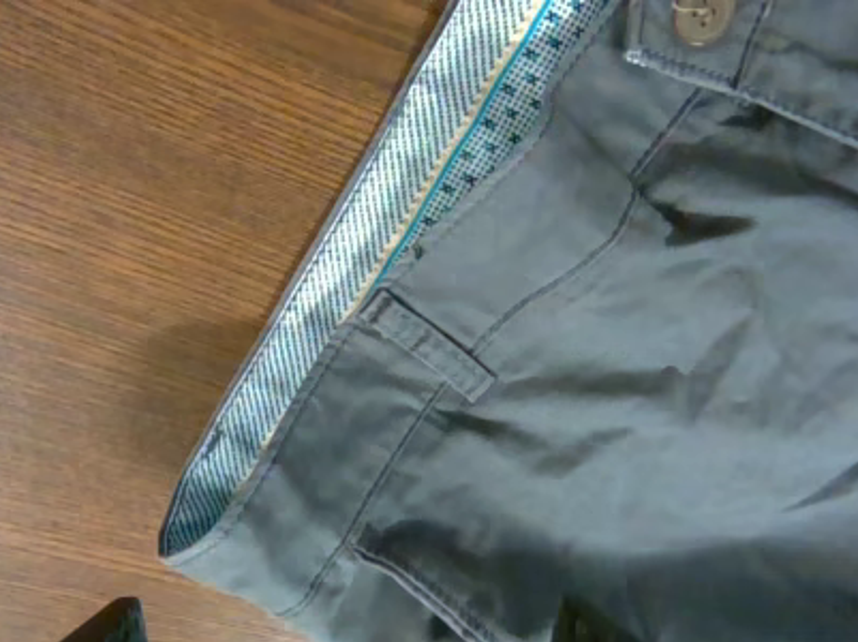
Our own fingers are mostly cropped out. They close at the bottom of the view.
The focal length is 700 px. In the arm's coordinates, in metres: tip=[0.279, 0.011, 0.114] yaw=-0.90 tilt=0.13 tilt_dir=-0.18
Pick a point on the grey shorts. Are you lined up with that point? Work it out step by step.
Grey shorts: at (664, 405)
Spot straight below the gripper: (311, 362)
Error right in the picture ≈ 0.110 m
Error up in the picture ≈ -0.018 m
Picture right, in the arm's axes = (cos(yaw), sin(yaw)) = (cos(-0.90), sin(-0.90)) = (0.622, -0.783)
Picture up, in the arm's axes = (-sin(yaw), cos(yaw)) = (0.783, 0.622)
Move = error right × picture right + error up × picture up = 0.110 × (0.622, -0.783) + (-0.018) × (0.783, 0.622) = (0.054, -0.097) m
Target = tip + move = (0.279, 0.011) + (0.054, -0.097) = (0.333, -0.086) m
Length of the move = √(0.054² + (-0.097)²) = 0.111 m
Lined up (within 0.02 m)? 0.111 ≥ 0.02, so no
